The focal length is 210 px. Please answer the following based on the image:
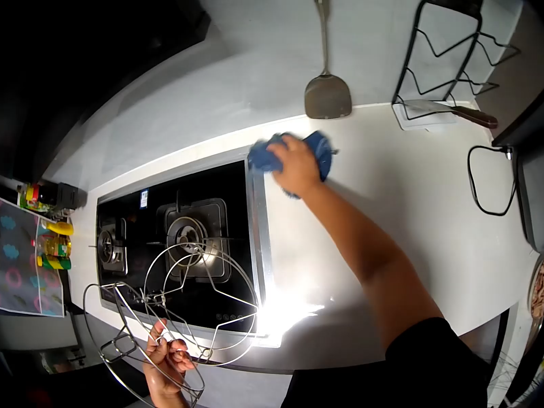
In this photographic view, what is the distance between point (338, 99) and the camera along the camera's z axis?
357 mm

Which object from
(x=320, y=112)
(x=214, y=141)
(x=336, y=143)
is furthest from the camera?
(x=214, y=141)

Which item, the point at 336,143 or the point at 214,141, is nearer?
the point at 336,143

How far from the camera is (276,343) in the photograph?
0.410 meters

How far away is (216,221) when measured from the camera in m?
0.482

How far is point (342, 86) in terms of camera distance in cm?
33.5

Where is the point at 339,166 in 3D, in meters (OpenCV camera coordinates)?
(0.147, -0.082, 0.440)

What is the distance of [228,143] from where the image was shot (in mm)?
522

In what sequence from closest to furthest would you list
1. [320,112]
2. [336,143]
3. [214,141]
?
[320,112]
[336,143]
[214,141]

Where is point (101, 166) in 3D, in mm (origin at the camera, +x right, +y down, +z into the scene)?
(-762, -165, 695)

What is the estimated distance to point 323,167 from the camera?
1.435 ft

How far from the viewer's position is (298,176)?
396 millimetres

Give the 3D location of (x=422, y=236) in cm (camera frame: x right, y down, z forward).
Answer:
(30.6, 6.7, 34.4)

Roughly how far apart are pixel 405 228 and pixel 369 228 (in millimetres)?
148

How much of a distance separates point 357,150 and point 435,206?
0.221 m

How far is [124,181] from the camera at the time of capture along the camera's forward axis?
62.8 centimetres

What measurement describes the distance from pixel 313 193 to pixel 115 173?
784 mm

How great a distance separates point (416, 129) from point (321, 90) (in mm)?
257

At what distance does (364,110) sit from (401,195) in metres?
0.224

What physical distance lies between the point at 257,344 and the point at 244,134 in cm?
52.1

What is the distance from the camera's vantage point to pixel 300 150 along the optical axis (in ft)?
1.360

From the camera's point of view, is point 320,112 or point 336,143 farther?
point 336,143
